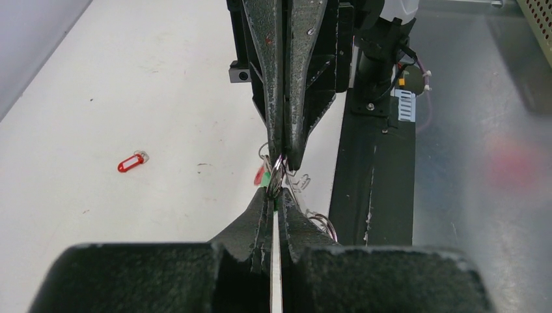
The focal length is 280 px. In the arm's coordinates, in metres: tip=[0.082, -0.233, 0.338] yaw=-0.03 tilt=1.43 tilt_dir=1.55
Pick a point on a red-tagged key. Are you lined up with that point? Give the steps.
Red-tagged key: at (138, 159)
Where the gripper would land if it went straight down: (276, 194)
Error right in the picture ~ -0.271 m
Error up in the picture ~ 0.205 m
Picture right, in the arm's axes = (cos(yaw), sin(yaw)) = (cos(-0.03), sin(-0.03)) = (1.000, -0.030)
Picture up, in the arm's axes = (-sin(yaw), cos(yaw)) = (0.030, 1.000)
Move = error right * picture right + error up * picture up = -0.271 * (1.000, -0.030) + 0.205 * (0.030, 1.000) = (-0.265, 0.213) m
Target = tip + move = (0.082, -0.233) + (-0.265, 0.213) = (-0.183, -0.020) m
Distance to move = sqrt((-0.265)**2 + 0.213**2) = 0.340 m
Lined up (within 0.02 m)? 0.340 >= 0.02, so no
